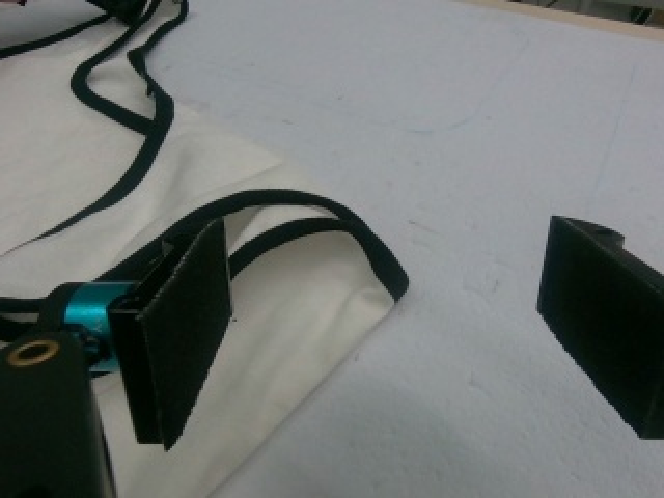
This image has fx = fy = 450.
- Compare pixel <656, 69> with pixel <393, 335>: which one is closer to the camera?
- Pixel <393, 335>
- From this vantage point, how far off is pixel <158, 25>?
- 35.5 centimeters
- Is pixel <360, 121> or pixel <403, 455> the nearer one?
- Pixel <403, 455>
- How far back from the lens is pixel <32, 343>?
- 6.5 centimeters
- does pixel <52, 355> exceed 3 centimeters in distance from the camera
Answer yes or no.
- Yes
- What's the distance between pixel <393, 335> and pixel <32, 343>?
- 11.4 centimeters
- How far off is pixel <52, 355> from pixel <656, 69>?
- 36.2 centimeters
